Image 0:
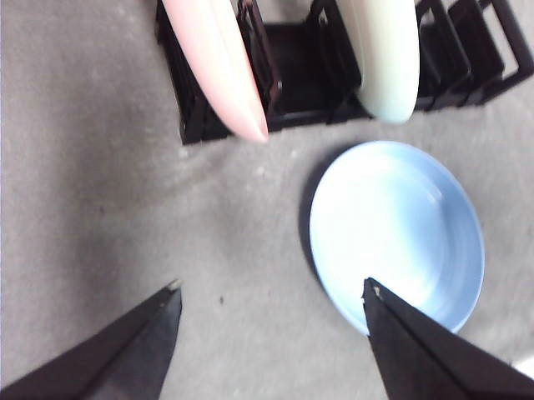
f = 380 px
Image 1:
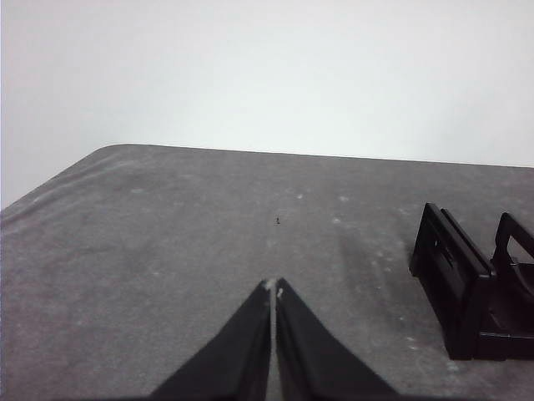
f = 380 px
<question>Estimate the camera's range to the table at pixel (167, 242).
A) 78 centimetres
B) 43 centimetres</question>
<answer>B) 43 centimetres</answer>
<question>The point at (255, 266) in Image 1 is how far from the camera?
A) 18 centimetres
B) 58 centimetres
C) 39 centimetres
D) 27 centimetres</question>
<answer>C) 39 centimetres</answer>
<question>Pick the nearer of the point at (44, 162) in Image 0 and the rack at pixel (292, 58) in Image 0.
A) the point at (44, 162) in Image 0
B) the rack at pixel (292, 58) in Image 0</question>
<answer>A) the point at (44, 162) in Image 0</answer>
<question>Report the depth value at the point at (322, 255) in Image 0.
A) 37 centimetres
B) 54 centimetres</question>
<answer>A) 37 centimetres</answer>
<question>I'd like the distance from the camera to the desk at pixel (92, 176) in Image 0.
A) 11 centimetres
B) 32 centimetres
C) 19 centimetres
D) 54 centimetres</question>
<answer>B) 32 centimetres</answer>
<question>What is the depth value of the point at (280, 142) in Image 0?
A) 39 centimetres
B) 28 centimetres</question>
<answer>A) 39 centimetres</answer>
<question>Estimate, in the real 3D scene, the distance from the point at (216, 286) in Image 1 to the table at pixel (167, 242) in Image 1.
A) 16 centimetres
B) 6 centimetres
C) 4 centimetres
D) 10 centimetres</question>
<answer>D) 10 centimetres</answer>
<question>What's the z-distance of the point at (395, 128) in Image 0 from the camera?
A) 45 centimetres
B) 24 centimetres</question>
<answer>A) 45 centimetres</answer>
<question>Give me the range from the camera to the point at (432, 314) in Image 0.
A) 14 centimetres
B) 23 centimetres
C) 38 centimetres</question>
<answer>C) 38 centimetres</answer>
